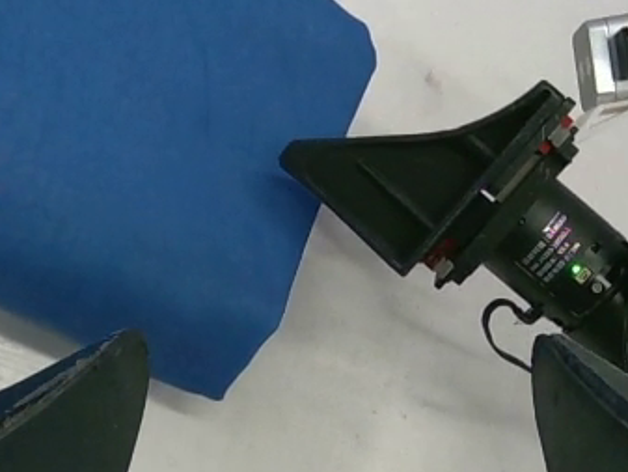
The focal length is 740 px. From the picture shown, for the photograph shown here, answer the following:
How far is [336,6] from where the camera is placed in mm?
442

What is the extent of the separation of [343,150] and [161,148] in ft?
0.287

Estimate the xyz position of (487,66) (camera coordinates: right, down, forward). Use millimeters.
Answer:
(135, -131, 564)

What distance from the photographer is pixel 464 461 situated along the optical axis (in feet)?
1.561

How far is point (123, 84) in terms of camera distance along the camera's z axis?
1.143 feet

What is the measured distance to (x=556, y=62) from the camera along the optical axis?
0.612m

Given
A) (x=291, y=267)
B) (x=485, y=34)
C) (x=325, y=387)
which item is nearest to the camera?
(x=291, y=267)

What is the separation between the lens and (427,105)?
20.51 inches

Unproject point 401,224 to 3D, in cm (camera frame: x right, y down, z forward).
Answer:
(3.9, -0.5, 32.0)

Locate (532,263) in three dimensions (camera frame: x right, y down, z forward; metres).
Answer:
(0.100, 0.013, 0.330)

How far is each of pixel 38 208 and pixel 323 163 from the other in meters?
0.121

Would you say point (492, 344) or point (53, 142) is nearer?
point (53, 142)

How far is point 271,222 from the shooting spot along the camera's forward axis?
0.368 m

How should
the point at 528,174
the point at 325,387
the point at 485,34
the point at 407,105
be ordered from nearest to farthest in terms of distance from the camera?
the point at 528,174 < the point at 325,387 < the point at 407,105 < the point at 485,34

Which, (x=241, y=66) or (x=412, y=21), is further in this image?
(x=412, y=21)

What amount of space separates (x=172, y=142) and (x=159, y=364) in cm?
10.5

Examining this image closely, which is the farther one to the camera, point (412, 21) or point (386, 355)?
point (412, 21)

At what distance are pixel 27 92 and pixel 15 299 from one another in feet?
0.290

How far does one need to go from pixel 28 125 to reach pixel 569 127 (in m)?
0.227

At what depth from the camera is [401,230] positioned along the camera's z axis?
32.0 cm

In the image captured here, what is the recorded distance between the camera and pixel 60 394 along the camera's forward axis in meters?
0.109

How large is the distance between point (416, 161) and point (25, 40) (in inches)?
6.99

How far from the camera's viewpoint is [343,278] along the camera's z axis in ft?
1.493
